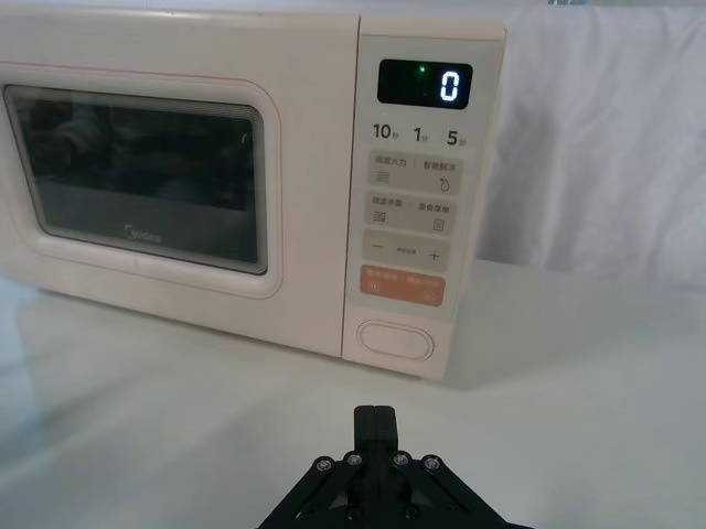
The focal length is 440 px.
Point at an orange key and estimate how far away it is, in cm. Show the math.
Location: (404, 284)
Edges: (359, 278), (444, 293)
Size in pixels = √((444 - 359)² + (293 - 278)²) = 86 px
Physical size ≈ 6.0 cm
Distance = focal length × physical size / size in pixels = 440 × 6.0 / 86 = 30.7 cm
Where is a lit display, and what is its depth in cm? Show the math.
Location: (425, 83)
Edges: (379, 81), (470, 87)
Size in pixels = √((470 - 379)² + (87 - 81)²) = 91 px
Physical size ≈ 5.2 cm
Distance = focal length × physical size / size in pixels = 440 × 5.2 / 91 = 25.1 cm
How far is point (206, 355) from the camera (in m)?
0.359
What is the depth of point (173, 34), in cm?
27.3
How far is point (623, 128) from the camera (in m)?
0.546
